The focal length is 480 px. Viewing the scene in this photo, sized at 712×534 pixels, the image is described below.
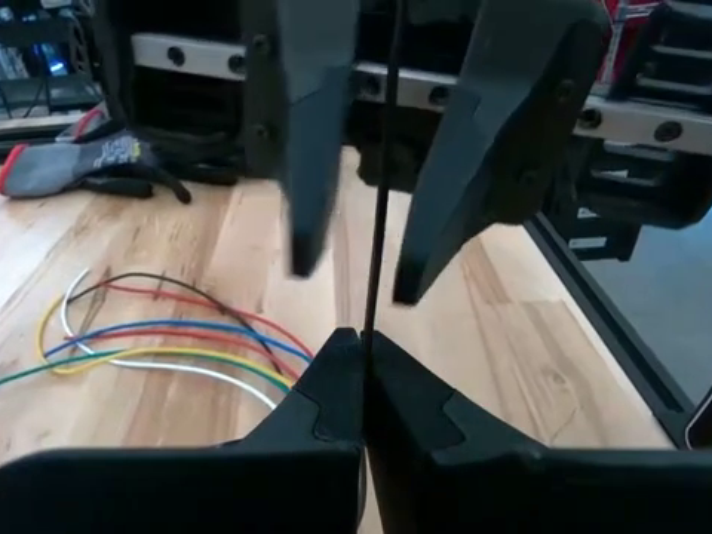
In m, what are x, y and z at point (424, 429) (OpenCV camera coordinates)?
(0.009, 0.021, 0.064)

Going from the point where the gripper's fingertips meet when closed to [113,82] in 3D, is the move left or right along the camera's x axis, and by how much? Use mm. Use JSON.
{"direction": "left", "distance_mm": 85}

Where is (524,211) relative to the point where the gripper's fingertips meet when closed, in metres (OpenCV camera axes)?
(0.049, -0.037, 0.039)

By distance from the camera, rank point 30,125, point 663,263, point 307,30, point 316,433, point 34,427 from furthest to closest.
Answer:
point 663,263 > point 30,125 > point 34,427 > point 307,30 > point 316,433

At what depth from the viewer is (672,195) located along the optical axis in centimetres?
16.0

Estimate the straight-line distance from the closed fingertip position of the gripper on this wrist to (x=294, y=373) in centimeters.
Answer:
15.1

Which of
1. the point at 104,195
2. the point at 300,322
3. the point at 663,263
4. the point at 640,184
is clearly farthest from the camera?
the point at 663,263

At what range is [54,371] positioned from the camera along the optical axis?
254mm

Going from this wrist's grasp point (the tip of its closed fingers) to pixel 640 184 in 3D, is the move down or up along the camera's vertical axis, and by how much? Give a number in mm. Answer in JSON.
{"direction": "up", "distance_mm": 47}

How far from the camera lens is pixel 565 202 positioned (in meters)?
0.170

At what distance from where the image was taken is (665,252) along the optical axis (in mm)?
1562

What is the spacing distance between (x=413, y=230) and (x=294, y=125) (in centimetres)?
3.6

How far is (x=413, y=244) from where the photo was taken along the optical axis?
3.96 inches

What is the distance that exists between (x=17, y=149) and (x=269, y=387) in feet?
1.298

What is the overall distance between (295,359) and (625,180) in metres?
0.173

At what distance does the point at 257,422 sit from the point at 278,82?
0.515ft

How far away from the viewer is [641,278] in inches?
57.63

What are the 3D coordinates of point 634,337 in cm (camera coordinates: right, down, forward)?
(14.8, 3.8, 26.6)

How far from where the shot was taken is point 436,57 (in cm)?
14.2

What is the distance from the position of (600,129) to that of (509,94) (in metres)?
0.049

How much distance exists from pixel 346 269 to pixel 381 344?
235mm

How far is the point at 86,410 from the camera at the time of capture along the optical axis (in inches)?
9.15

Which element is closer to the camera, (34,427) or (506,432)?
(506,432)

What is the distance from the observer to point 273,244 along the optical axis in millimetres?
358

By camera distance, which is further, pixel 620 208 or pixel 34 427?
pixel 34 427

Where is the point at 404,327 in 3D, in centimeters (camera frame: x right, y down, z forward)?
(2.7, 3.5, 28.0)

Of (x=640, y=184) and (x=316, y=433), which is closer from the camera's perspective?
(x=316, y=433)
